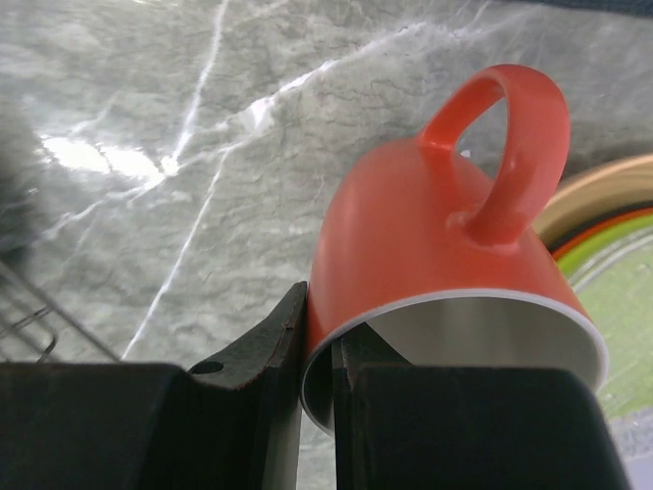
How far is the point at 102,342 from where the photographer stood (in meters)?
0.232

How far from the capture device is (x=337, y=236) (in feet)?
0.398

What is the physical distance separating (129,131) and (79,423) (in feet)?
0.566

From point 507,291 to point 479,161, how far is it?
5.24 inches

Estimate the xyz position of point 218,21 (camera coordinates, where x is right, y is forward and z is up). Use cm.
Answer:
(-4.6, 15.9, 8.8)

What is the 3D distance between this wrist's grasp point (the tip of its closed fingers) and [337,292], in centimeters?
4.7

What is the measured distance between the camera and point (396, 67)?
0.176 metres

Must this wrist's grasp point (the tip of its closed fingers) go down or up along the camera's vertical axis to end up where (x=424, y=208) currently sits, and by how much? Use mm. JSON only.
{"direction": "up", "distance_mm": 28}

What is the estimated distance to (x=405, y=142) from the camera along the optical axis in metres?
0.153

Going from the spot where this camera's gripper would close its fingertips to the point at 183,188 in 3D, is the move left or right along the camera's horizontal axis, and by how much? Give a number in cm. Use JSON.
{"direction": "left", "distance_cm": 6.7}

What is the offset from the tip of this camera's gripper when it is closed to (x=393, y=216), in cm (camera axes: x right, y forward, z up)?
(2.1, -4.0, 2.6)

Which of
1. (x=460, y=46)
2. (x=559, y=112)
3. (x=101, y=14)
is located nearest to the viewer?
(x=559, y=112)

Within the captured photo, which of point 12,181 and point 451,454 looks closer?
point 451,454

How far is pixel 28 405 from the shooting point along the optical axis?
0.032m

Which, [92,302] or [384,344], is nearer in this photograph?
[384,344]

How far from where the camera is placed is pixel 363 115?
18.4 centimetres

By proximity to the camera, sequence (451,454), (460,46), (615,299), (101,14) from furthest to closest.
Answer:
(615,299) > (460,46) > (101,14) > (451,454)

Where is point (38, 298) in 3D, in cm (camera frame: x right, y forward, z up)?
(-15.8, 21.2, -3.0)

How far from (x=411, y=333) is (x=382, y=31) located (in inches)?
4.90

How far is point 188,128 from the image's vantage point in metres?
0.178

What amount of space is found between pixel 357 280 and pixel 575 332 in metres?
0.062

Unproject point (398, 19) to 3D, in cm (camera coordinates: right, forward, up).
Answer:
(2.7, 16.6, 9.3)

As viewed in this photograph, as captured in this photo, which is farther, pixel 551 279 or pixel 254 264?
pixel 254 264

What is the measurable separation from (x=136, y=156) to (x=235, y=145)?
45 millimetres

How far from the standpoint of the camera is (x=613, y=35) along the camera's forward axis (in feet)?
0.590

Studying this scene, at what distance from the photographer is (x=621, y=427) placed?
0.350 metres

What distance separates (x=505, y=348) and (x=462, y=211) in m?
0.062
